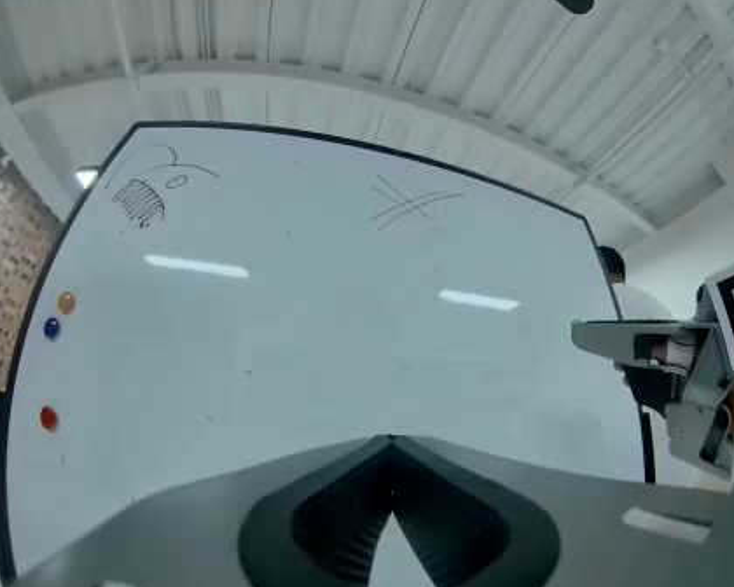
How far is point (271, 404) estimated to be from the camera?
0.991ft

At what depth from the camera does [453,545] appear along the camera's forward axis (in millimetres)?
60

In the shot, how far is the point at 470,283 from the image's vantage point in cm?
43.8

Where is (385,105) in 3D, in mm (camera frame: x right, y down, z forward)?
(96, -1197, 1496)

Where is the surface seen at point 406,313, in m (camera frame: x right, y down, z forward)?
(0.059, 0.030, 0.389)

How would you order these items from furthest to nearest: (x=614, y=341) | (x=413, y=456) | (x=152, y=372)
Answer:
(x=152, y=372) → (x=614, y=341) → (x=413, y=456)

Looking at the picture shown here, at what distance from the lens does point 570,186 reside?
6.072ft

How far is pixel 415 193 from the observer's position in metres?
0.502

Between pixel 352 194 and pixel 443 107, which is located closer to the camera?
pixel 352 194

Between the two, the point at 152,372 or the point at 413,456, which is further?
the point at 152,372

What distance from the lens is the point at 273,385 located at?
312mm

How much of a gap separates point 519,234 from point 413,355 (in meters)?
0.386

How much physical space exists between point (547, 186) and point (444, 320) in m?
2.497

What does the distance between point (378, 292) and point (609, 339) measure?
0.296 meters

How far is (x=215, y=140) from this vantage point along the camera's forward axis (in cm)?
46.9

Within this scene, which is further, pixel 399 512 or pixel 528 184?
pixel 528 184

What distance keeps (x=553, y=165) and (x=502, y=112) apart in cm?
59.3

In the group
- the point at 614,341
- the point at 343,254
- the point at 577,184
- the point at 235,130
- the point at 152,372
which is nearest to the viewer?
the point at 614,341

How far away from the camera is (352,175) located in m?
0.488

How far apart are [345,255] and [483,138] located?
181.4cm

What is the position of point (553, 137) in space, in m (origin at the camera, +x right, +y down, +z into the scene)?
(1.411, -1.256, 1.617)

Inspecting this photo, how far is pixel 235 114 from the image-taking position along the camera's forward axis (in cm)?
161.8

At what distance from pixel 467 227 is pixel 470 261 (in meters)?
0.079
